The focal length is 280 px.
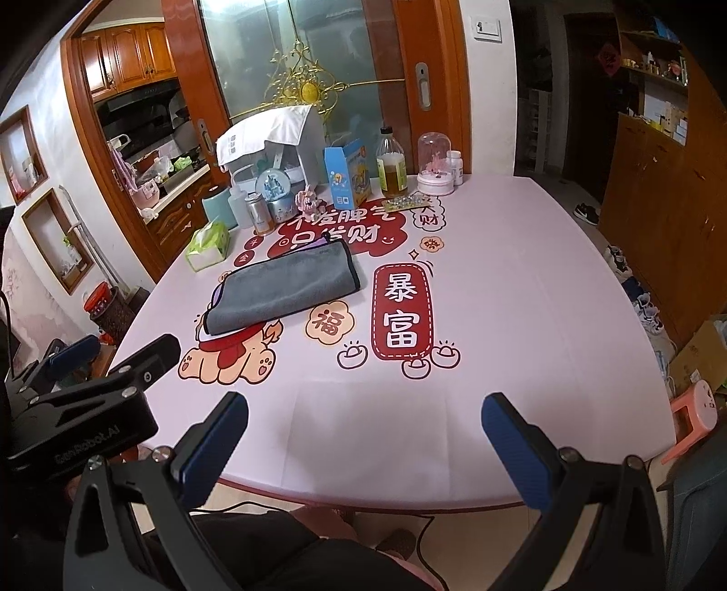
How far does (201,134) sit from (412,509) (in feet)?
4.091

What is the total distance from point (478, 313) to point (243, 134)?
779 millimetres

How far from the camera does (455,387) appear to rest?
34.4 cm

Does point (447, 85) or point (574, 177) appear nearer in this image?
point (447, 85)

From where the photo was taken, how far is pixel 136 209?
1040 mm

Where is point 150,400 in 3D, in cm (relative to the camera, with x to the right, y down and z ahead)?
(-40.4, 16.4, 38.9)

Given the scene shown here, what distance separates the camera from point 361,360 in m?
0.396

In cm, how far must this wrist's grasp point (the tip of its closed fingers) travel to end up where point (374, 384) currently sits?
24.5

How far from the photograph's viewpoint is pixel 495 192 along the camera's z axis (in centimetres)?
69.1

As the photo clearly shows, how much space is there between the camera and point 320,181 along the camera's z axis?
2.747 feet

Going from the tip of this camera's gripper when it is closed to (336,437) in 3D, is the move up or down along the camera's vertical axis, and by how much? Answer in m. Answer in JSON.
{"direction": "down", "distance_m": 0.120}

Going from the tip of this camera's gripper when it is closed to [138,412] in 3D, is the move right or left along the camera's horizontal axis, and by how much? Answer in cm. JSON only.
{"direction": "left", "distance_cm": 8.9}

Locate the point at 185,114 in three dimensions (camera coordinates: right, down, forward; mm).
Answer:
(-1655, -1830, 1658)

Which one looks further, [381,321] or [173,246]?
[173,246]

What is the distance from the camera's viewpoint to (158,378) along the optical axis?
0.114 metres

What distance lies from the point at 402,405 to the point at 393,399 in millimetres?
15

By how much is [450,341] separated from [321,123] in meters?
0.772

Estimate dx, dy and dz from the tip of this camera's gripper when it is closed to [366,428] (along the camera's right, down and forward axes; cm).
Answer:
(0.1, 10.8, 19.8)

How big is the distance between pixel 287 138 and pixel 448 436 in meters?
0.759

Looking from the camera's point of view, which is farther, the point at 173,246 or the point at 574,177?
the point at 574,177

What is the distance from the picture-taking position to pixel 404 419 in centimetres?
32.7

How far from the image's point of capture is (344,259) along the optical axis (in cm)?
52.6

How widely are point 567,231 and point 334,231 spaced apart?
1.920 feet

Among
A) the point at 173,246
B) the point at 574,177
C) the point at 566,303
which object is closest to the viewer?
the point at 566,303

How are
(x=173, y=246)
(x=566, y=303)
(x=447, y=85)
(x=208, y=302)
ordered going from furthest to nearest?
(x=173, y=246)
(x=447, y=85)
(x=208, y=302)
(x=566, y=303)

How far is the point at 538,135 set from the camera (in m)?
2.285

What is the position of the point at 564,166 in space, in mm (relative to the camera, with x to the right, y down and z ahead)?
(2402, -1758, 2349)
